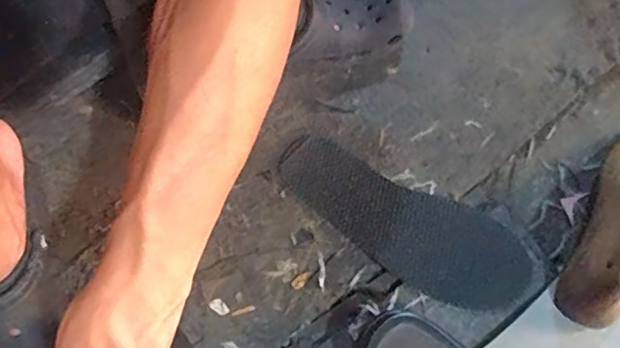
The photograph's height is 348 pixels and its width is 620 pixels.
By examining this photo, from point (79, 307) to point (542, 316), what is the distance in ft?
1.27

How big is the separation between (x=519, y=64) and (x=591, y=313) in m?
0.27

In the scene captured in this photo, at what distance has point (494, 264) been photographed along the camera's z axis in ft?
1.67

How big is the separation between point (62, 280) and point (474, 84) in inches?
17.92

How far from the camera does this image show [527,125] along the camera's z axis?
1.876ft

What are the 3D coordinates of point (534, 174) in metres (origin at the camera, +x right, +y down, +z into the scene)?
(0.234, 0.001, 0.569)

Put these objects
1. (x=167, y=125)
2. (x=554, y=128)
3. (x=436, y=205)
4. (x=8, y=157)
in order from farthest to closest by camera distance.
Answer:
1. (x=554, y=128)
2. (x=436, y=205)
3. (x=8, y=157)
4. (x=167, y=125)

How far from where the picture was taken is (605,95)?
0.58 metres

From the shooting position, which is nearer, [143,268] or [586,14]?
[143,268]

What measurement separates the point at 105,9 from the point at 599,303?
475 mm

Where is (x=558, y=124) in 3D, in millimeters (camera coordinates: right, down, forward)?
(267, -54, 588)

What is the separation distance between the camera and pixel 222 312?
509 mm

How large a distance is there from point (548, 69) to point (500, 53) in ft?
0.18

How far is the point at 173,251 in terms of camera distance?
307mm

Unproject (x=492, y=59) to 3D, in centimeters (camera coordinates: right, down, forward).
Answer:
(19.7, -12.3, 59.1)

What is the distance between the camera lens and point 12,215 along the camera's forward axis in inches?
17.90

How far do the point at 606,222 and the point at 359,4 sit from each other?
12.18 inches

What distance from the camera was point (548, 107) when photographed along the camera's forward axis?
0.58 metres

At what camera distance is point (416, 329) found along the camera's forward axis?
43.9cm

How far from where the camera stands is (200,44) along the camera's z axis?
289 mm

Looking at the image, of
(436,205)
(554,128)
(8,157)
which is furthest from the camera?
(554,128)

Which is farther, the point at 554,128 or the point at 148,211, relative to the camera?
the point at 554,128

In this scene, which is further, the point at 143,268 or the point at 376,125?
the point at 376,125
